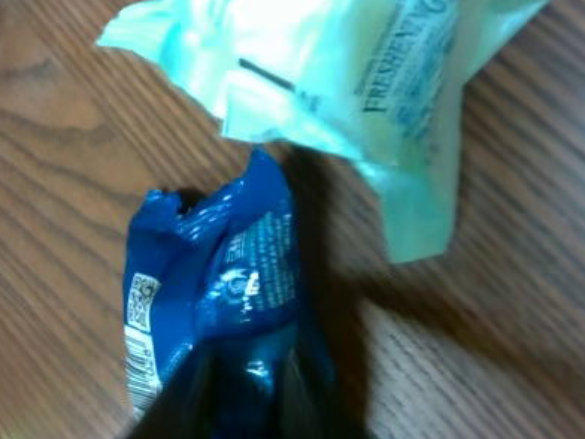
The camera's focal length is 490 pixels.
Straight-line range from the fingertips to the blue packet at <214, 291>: 18 mm.
